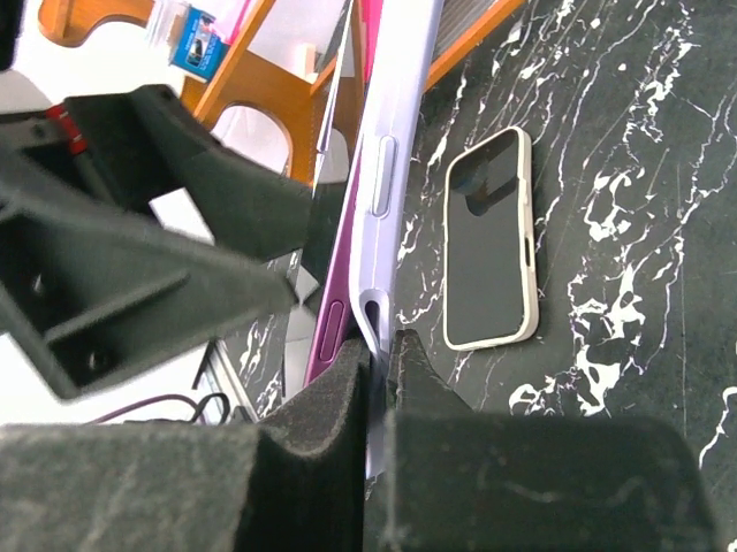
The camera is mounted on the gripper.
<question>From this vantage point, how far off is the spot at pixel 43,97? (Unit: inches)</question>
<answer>8.6</answer>
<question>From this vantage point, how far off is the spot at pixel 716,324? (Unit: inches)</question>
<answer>8.2</answer>
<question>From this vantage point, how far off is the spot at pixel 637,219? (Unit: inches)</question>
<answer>10.0</answer>
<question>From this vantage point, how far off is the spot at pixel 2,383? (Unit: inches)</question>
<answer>27.6</answer>
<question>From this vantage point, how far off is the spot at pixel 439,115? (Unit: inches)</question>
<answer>17.4</answer>
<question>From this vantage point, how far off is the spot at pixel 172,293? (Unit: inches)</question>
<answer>6.6</answer>
